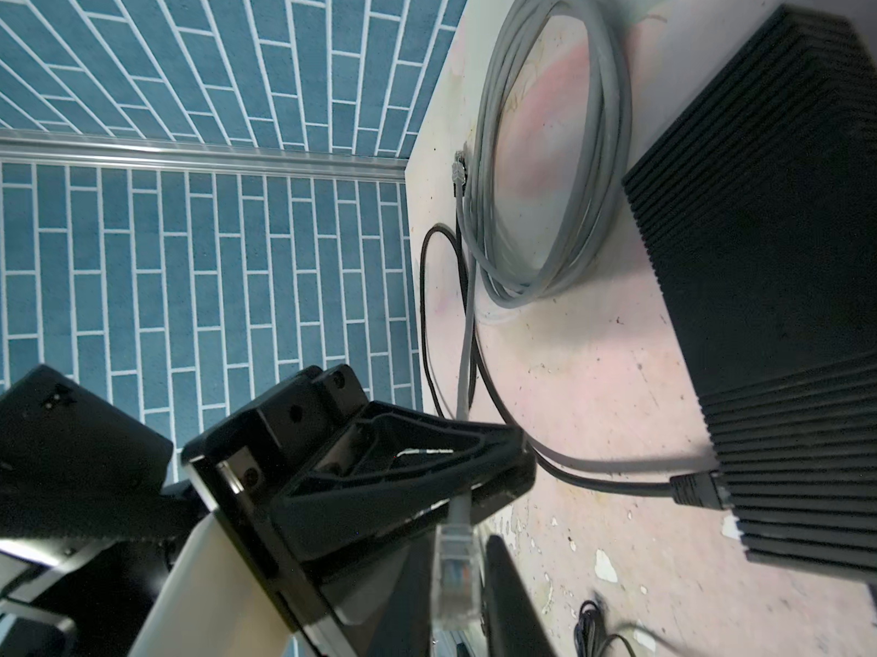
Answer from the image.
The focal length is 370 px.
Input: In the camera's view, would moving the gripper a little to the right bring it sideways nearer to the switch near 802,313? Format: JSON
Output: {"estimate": "yes"}
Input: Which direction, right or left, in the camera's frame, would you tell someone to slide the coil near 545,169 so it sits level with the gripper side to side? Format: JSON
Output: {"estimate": "left"}
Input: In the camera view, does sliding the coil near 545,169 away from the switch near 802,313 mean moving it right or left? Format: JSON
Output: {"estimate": "left"}
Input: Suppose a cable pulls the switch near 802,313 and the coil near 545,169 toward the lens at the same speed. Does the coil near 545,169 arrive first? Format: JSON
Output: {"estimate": "no"}
